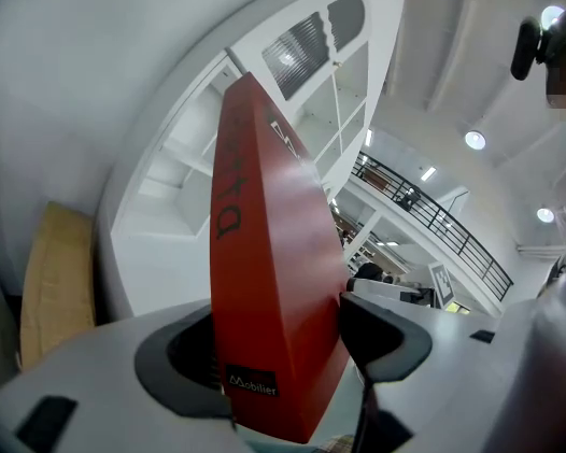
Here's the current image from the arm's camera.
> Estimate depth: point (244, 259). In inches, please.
roughly 2.5 inches
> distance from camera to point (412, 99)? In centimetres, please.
roughly 219.8 centimetres
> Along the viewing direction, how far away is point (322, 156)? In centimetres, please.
roughly 110.8 centimetres
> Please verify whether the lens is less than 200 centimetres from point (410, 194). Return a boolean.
false
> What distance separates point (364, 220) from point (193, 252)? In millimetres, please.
roughly 4979 millimetres
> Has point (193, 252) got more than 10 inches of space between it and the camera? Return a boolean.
true
